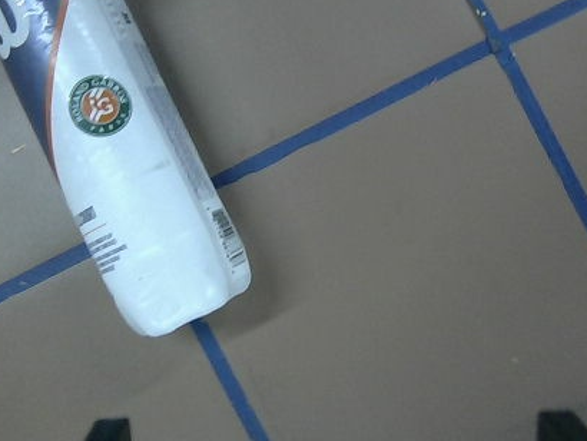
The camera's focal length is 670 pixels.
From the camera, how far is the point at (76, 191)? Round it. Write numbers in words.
thirty-three centimetres
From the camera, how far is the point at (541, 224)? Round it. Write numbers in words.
forty-one centimetres
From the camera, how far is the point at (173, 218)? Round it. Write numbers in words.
thirty-three centimetres
